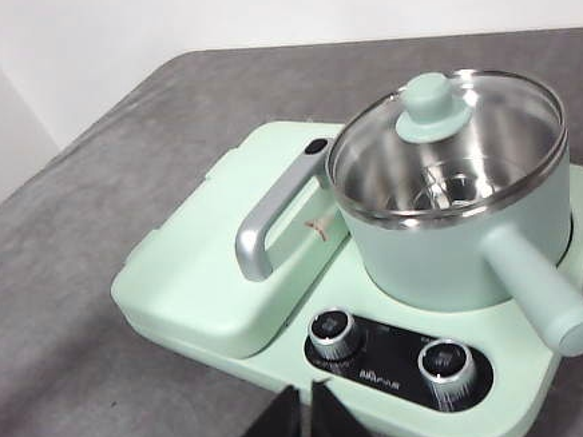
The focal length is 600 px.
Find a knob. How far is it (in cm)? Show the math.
Location: (334, 332)
Endpoints: (323, 311), (346, 357)
Span in pixels = sqrt((346 - 323)^2 + (357 - 311)^2) = 51 px
Physical span: about 3.6 cm
Distance = focal length * physical span / span in pixels = 600 * 3.6 / 51 = 42.4 cm
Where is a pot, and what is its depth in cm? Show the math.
Location: (447, 174)
Endpoints: (414, 306), (471, 70)
Span in pixels = sqrt((471 - 414)^2 + (306 - 70)^2) = 243 px
Physical span: about 17.5 cm
Distance = focal length * physical span / span in pixels = 600 * 17.5 / 243 = 43.2 cm
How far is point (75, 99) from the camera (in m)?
1.464
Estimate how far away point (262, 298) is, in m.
0.445
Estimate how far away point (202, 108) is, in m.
0.917
